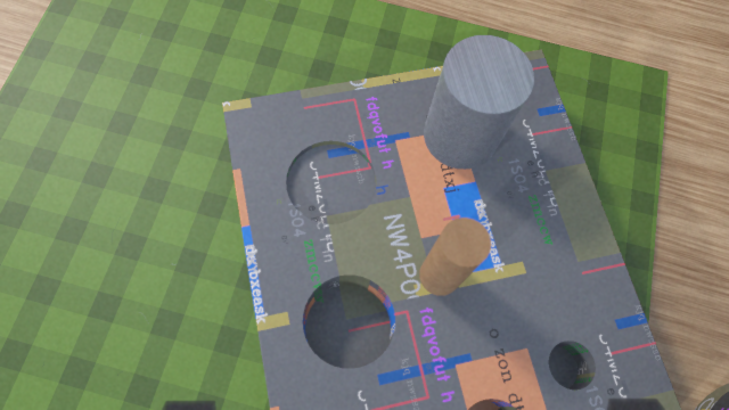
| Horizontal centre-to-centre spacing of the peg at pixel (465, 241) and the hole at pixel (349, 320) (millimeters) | 41 |
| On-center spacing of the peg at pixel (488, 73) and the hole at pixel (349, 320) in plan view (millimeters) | 95 |
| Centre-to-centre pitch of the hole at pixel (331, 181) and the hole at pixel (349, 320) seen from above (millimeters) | 59 |
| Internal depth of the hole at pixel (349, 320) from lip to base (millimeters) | 20 |
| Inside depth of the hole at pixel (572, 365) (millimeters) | 17 |
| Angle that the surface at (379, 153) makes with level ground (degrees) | 0 |
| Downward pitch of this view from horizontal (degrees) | 70 |
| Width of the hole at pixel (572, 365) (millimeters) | 18 |
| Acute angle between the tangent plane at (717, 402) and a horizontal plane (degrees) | 89 |
